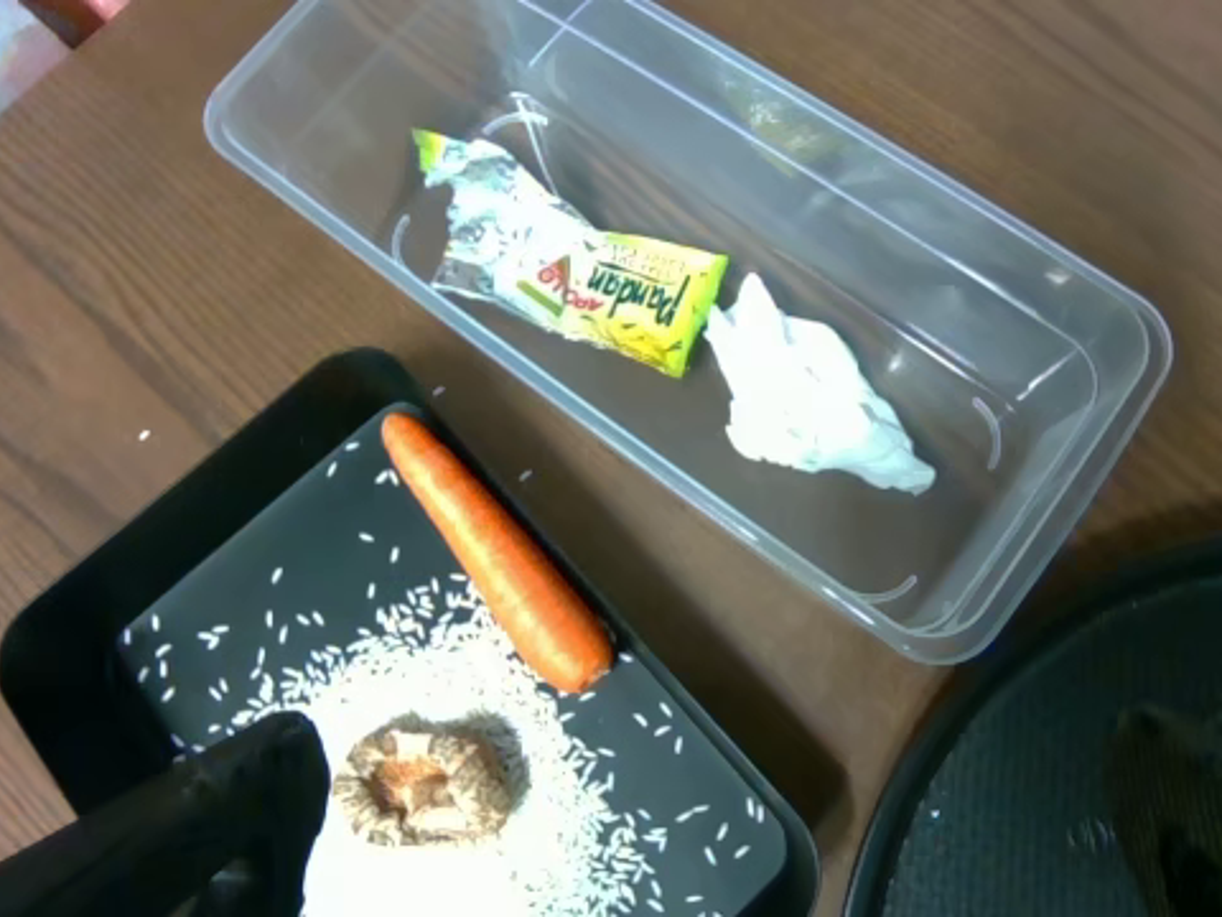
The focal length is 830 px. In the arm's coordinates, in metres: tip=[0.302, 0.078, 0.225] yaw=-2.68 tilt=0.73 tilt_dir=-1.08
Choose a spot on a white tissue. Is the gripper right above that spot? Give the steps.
White tissue: pixel (815, 424)
Where the gripper would land: (727, 707)
Error right in the image ≈ 0.034 m
Error up in the image ≈ 0.105 m
Image right, in the arm's axes = (cos(yaw), sin(yaw)) = (cos(-2.68), sin(-2.68)) = (-0.895, -0.445)
Image up, in the arm's axes = (-sin(yaw), cos(yaw)) = (0.445, -0.895)
Move = error right × image right + error up × image up = 0.034 × (-0.895, -0.445) + 0.105 × (0.445, -0.895) = (0.016, -0.109) m
New position = tip + move = (0.302, 0.078) + (0.016, -0.109) = (0.318, -0.031) m
Length of the move = √(0.016² + (-0.109)²) = 0.110 m
Lined up (within 0.02 m)? 0.110 ≥ 0.02, so no
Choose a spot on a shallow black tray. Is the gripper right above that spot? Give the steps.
Shallow black tray: pixel (85, 711)
Where the gripper would land: (727, 707)
Error right in the image ≈ -0.255 m
Error up in the image ≈ -0.005 m
Image right, in the arm's axes = (cos(yaw), sin(yaw)) = (cos(-2.68), sin(-2.68)) = (-0.895, -0.445)
Image up, in the arm's axes = (-sin(yaw), cos(yaw)) = (0.445, -0.895)
Move = error right × image right + error up × image up = -0.255 × (-0.895, -0.445) + (-0.005) × (0.445, -0.895) = (0.226, 0.118) m
New position = tip + move = (0.302, 0.078) + (0.226, 0.118) = (0.528, 0.196) m
Length of the move = √(0.226² + 0.118²) = 0.255 m
Lined up (within 0.02 m)? 0.255 ≥ 0.02, so no
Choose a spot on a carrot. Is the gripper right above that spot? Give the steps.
Carrot: pixel (543, 615)
Where the gripper would land: (727, 707)
Error right in the image ≈ -0.069 m
Error up in the image ≈ 0.033 m
Image right, in the arm's axes = (cos(yaw), sin(yaw)) = (cos(-2.68), sin(-2.68)) = (-0.895, -0.445)
Image up, in the arm's axes = (-sin(yaw), cos(yaw)) = (0.445, -0.895)
Move = error right × image right + error up × image up = -0.069 × (-0.895, -0.445) + 0.033 × (0.445, -0.895) = (0.076, 0.001) m
New position = tip + move = (0.302, 0.078) + (0.076, 0.001) = (0.378, 0.079) m
Length of the move = √(0.076² + 0.001²) = 0.076 m
Lined up (within 0.02 m)? 0.076 ≥ 0.02, so no
